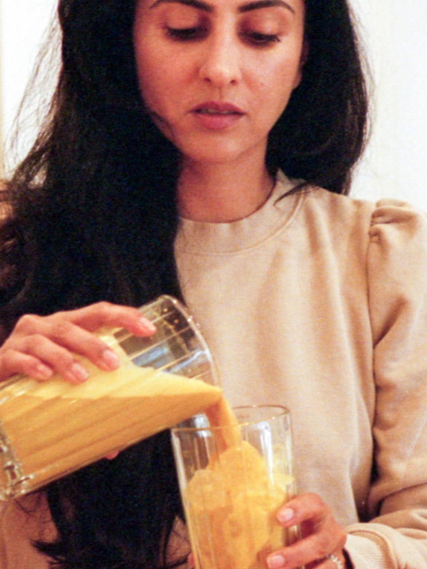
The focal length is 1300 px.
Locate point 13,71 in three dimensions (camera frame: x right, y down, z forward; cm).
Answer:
(-37, -39, 239)

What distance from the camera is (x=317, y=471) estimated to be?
1419mm

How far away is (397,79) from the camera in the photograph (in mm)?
2891

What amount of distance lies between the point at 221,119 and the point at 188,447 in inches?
20.1

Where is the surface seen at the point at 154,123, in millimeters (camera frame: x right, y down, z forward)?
(-70, -190, 1534)

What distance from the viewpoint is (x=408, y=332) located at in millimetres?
1468

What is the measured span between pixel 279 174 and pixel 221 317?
0.24 m

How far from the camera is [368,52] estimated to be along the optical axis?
279 centimetres

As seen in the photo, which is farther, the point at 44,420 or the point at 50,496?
the point at 50,496

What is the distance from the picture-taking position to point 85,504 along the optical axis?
53.9 inches

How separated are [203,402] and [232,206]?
616mm

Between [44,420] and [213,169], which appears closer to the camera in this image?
[44,420]

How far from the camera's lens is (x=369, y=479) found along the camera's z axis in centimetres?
149

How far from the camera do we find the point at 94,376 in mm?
937

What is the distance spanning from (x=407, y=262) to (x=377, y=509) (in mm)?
285

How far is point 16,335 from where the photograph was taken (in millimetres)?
1007

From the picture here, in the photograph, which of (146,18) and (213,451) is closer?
(213,451)

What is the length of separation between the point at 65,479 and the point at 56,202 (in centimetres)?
32

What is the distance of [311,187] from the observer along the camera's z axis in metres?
1.61

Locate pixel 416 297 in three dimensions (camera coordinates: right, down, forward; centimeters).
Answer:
(23, 2, 148)

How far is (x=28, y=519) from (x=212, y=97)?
0.50 metres
